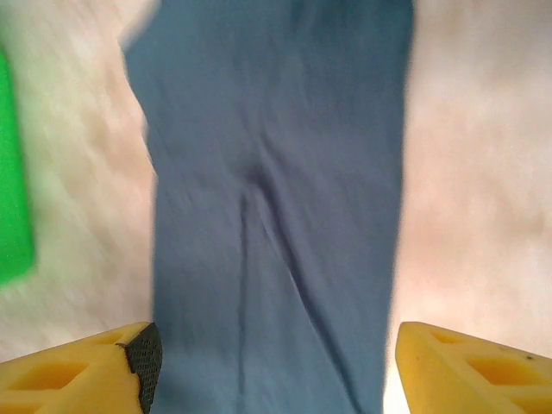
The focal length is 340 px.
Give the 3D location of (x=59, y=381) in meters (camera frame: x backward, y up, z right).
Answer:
(-0.072, -0.037, -0.047)

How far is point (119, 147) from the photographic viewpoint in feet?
1.162

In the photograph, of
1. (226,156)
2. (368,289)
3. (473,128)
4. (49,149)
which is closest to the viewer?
(473,128)

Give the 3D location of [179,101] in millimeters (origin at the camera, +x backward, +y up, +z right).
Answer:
(-308, 100, -88)

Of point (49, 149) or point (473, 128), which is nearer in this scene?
point (473, 128)

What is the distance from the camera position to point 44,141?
1.395ft

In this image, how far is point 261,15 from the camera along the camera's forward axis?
261 mm

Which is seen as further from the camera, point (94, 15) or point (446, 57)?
point (94, 15)

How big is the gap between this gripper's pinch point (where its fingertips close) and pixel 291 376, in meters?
0.202

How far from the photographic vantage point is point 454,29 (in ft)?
0.653

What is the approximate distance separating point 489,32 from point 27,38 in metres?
0.510

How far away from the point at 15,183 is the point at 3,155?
0.037 metres

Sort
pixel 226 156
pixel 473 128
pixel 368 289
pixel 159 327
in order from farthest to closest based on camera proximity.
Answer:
1. pixel 159 327
2. pixel 226 156
3. pixel 368 289
4. pixel 473 128

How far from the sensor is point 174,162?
316 millimetres

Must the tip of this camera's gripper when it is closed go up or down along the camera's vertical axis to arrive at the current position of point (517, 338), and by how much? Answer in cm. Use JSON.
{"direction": "down", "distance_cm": 3.9}

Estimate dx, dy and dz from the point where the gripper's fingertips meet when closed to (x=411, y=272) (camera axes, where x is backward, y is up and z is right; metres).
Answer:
(-0.127, -0.005, 0.088)

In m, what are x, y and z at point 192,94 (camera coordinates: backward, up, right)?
(-0.300, 0.103, -0.074)

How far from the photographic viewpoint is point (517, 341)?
7.65 inches

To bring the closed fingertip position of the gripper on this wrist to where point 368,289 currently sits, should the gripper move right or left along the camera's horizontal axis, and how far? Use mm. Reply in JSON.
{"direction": "right", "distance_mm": 64}

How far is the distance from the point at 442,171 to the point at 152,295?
289mm

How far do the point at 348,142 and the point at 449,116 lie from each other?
0.064 m

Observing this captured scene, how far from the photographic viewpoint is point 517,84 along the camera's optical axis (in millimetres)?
186

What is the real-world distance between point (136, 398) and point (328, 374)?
20.5 cm

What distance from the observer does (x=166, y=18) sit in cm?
30.9

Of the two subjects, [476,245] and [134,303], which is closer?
[476,245]

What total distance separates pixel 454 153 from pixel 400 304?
102mm

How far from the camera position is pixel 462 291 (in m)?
0.207
